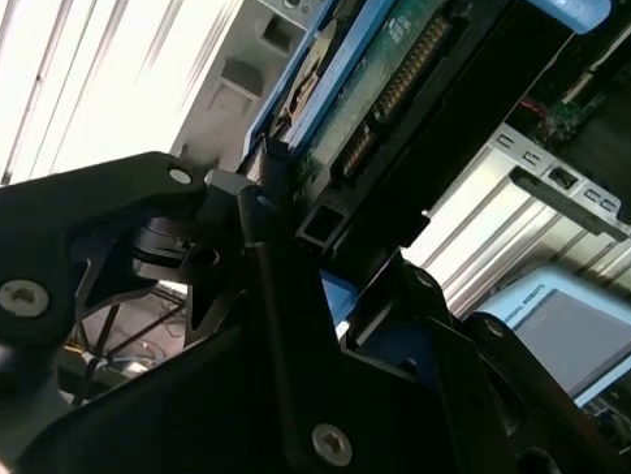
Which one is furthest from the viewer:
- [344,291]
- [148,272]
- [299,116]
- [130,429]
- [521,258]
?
[521,258]

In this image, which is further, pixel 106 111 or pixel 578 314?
pixel 578 314

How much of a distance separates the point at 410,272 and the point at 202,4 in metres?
0.381

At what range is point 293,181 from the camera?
13.7cm

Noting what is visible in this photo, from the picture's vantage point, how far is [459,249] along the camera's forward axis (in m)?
0.586

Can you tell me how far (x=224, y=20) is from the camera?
17.10 inches

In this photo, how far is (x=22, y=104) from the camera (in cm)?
46.7

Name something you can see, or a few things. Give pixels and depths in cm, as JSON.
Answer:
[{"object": "disk", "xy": [390, 59], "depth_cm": 11.4}]

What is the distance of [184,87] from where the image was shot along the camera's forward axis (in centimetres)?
46.6

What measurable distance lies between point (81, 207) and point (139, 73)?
415 millimetres

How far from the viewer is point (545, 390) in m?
0.109

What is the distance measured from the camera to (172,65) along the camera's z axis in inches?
17.88

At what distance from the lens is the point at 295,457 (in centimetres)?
6.2

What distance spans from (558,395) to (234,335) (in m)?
0.070

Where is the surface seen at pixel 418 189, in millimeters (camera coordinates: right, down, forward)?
(22, -10, 114)

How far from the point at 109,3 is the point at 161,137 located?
127 millimetres

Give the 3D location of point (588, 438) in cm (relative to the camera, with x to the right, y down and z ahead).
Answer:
(5.0, 3.7, 9.9)

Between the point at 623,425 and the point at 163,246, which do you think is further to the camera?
the point at 623,425
